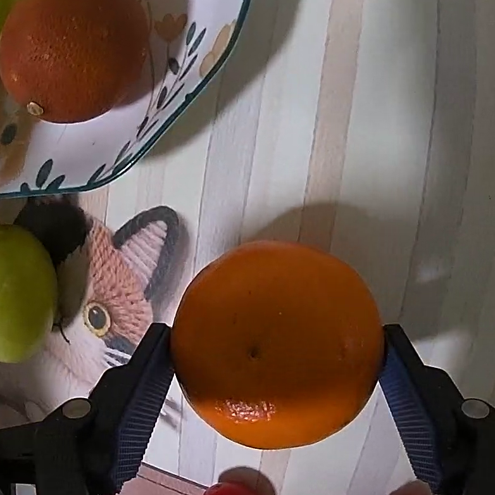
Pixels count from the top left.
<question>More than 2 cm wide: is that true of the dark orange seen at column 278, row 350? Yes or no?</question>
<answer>yes</answer>
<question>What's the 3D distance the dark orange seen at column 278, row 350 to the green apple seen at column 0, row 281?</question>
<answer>roughly 11.2 cm</answer>
